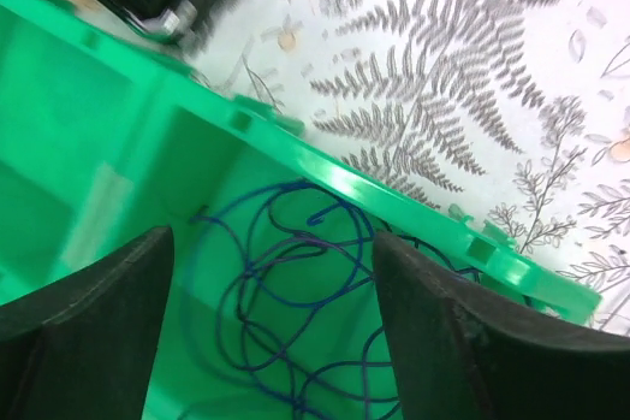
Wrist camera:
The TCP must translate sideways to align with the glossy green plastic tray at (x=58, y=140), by 13.1cm to the left.
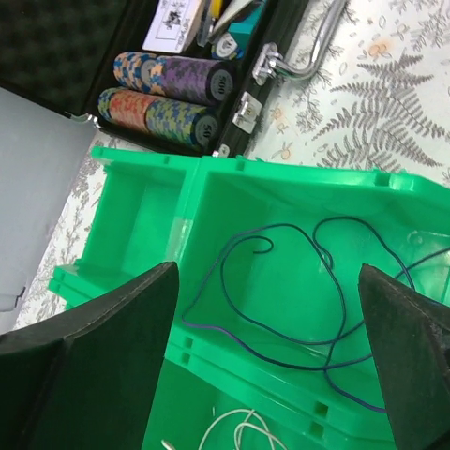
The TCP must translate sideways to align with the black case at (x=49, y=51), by 24.0cm to the left.
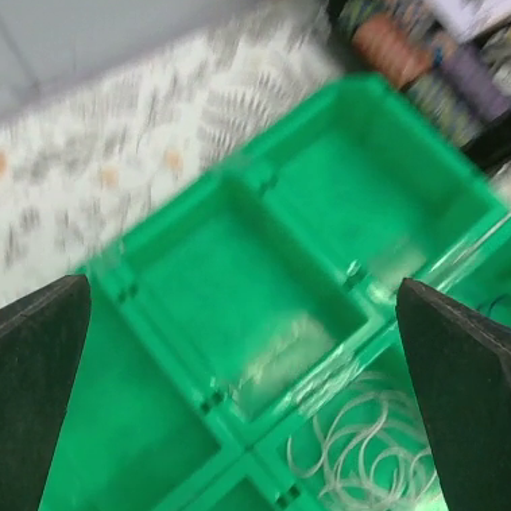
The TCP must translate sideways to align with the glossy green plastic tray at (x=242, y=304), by 0.4cm to the left.
